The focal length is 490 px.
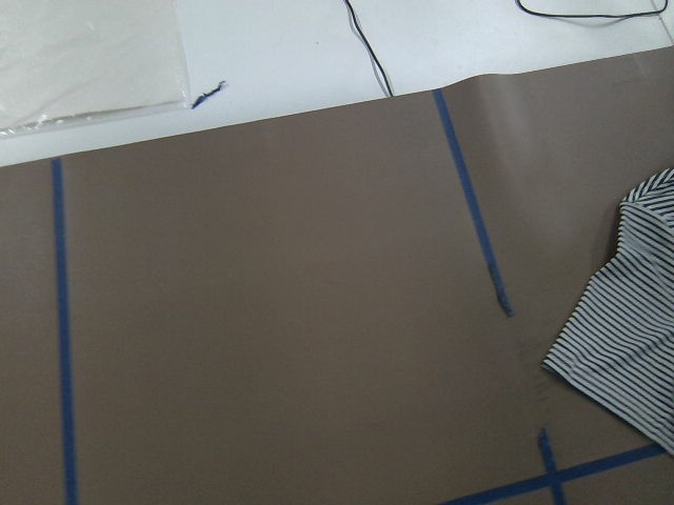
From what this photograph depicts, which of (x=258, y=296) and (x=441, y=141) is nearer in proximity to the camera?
(x=258, y=296)

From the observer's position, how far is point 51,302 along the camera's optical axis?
0.45m

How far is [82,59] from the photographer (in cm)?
62.9

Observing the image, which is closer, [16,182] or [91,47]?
[16,182]

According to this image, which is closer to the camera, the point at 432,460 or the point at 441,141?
the point at 432,460

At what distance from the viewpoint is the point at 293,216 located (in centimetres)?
48.7

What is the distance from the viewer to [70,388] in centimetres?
43.2

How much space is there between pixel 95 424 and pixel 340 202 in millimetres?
301

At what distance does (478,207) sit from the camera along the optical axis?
499 mm

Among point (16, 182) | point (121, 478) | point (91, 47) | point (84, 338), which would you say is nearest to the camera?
point (121, 478)

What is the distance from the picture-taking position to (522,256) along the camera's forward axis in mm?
487

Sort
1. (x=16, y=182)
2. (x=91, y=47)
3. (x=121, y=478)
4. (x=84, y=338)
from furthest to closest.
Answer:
(x=91, y=47) → (x=16, y=182) → (x=84, y=338) → (x=121, y=478)

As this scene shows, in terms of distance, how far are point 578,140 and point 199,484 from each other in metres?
0.51

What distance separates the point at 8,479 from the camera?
1.340 feet

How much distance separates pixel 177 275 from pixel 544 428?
367 mm

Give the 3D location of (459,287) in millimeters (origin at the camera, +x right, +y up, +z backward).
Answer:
(118, -31, -475)

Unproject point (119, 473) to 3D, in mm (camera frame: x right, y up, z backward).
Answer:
(-185, -186, -415)

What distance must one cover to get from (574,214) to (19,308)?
54.6 cm

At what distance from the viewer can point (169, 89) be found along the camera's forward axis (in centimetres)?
62.5

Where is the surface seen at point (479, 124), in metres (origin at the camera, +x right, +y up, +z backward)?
(0.152, 0.140, -0.525)

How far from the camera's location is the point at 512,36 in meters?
0.69

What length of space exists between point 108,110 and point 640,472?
694mm

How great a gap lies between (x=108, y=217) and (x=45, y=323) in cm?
11.3
